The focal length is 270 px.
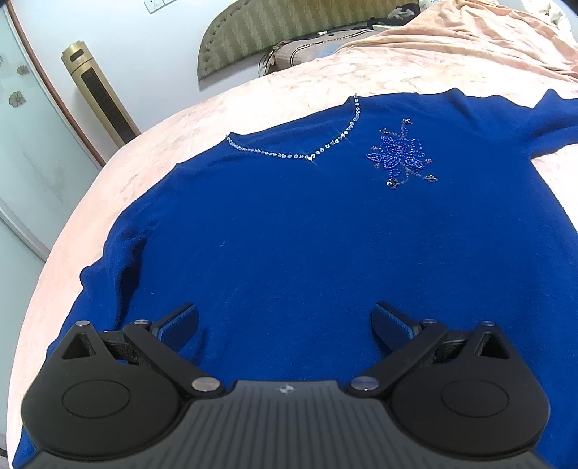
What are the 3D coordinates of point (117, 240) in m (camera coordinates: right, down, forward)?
(-0.180, 0.000, 0.249)

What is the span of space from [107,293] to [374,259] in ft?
0.849

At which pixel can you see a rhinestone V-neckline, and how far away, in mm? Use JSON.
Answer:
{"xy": [310, 157], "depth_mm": 272}

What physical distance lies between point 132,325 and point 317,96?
421 mm

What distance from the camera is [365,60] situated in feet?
1.527

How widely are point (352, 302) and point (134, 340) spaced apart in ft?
0.401

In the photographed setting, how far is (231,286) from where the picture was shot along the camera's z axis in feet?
0.646

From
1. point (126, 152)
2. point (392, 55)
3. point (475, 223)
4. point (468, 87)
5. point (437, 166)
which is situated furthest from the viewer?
point (126, 152)

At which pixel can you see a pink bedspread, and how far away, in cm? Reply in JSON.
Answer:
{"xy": [253, 101], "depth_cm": 47.8}

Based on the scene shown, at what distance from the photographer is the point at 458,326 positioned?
0.123m

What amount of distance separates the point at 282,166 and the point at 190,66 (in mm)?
1267

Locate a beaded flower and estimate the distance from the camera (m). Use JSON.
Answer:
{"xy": [399, 155], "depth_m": 0.233}

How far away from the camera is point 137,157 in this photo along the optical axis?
52.0cm

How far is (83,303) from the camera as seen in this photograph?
246 millimetres

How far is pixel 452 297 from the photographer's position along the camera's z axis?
135 mm

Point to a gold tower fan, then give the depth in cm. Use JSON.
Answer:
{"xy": [99, 97], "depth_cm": 86.4}

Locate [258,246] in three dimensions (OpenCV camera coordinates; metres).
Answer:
(-0.022, 0.005, 0.215)

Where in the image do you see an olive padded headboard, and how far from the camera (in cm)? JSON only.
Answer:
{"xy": [289, 33], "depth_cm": 110.8}

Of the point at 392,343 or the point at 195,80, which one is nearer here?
the point at 392,343

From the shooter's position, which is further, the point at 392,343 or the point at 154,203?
the point at 154,203

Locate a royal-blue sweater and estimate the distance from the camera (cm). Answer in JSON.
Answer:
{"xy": [307, 231], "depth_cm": 20.8}

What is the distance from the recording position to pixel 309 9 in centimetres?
103.2

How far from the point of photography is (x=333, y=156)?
0.263 metres
